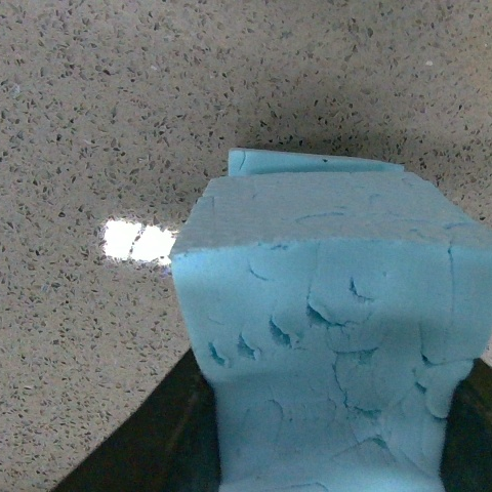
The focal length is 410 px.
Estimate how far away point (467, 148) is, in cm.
19.6
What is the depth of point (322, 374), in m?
0.074
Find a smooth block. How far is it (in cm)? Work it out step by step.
Pixel: (340, 294)
Edges: (189, 332), (490, 332)
Size in the image = 490 − 189 = 301 px
Real size ≈ 5.3 cm
Depth = focal length × real size ÷ size in the image = 410 × 5.3 ÷ 301 = 7.2 cm
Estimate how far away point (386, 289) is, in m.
0.069
